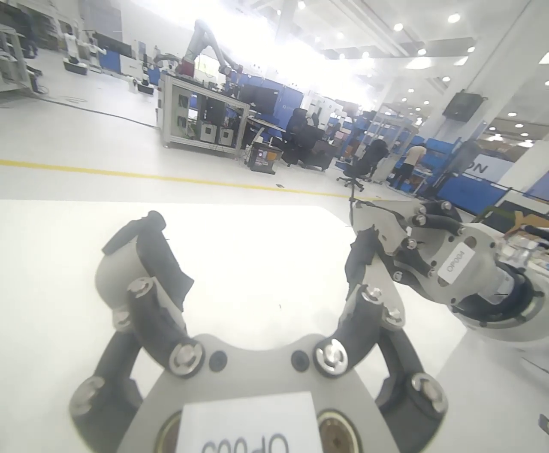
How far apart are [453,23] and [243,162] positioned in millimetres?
6959

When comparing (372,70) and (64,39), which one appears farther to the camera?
(372,70)

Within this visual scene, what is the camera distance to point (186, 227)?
468mm

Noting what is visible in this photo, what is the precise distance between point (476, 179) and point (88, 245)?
25.536ft

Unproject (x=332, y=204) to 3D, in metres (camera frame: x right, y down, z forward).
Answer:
(1.118, -0.336, 3.110)

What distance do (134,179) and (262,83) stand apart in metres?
2.86

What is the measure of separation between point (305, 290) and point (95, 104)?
5.23 metres

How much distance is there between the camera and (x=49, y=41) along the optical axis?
477.1 centimetres

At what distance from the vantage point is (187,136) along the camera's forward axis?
3.05 meters

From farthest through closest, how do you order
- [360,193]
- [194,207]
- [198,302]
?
[360,193] > [194,207] > [198,302]

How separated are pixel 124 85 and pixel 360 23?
7.29 m

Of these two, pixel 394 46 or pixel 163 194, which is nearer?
pixel 163 194

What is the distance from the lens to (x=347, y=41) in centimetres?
606.6

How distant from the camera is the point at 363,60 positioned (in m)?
6.12

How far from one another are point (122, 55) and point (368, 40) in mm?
7291

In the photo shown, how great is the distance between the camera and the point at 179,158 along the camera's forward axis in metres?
2.79

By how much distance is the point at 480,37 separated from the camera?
4.93 metres

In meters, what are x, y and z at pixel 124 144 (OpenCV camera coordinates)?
(-1.903, -1.095, 2.610)

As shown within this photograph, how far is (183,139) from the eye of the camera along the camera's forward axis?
2951 millimetres

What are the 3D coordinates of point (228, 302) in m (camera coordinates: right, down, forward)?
(-0.061, 0.135, 0.333)

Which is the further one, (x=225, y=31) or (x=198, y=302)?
(x=225, y=31)

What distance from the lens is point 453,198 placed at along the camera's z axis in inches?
214.23

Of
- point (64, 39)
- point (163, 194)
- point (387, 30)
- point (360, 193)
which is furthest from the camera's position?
point (387, 30)
